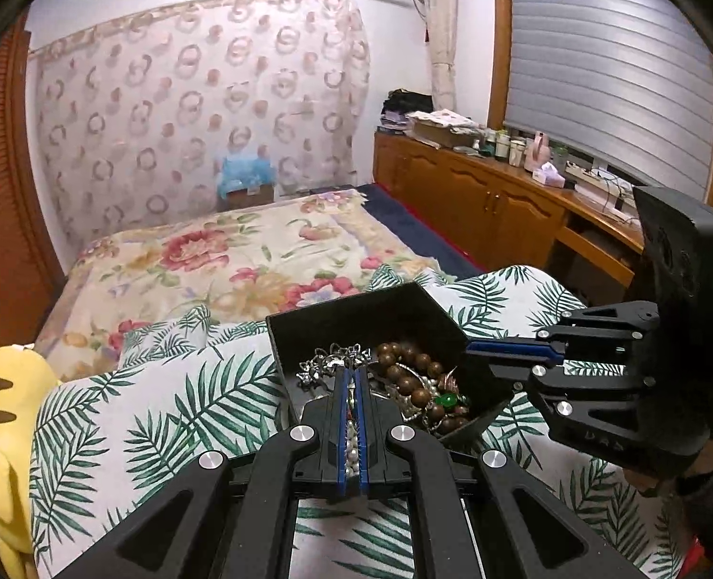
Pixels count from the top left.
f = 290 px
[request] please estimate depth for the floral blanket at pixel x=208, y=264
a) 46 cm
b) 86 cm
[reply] b) 86 cm
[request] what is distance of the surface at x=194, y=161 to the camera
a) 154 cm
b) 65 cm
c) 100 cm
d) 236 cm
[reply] a) 154 cm
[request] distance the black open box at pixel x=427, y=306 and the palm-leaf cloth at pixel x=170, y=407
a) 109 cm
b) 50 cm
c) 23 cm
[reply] c) 23 cm
